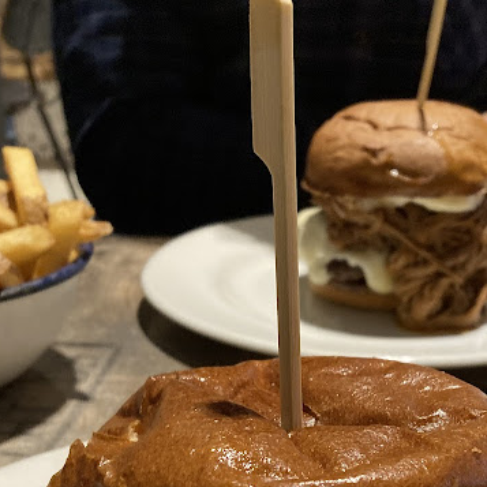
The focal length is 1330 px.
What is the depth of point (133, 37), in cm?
81.5
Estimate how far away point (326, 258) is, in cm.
64.5
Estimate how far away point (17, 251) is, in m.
0.50
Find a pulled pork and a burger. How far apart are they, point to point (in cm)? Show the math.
Pulled pork: at (429, 254), depth ≈ 61.9 cm
Burger: at (405, 212), depth ≈ 61.6 cm
Offset in the image plane ≈ 2.2 cm
Depth offset = 61.9 − 61.6 = 0.3 cm
Distance = √(offset in the image plane² + depth offset²) = √(2.2² + 0.3²) = 2.2 cm
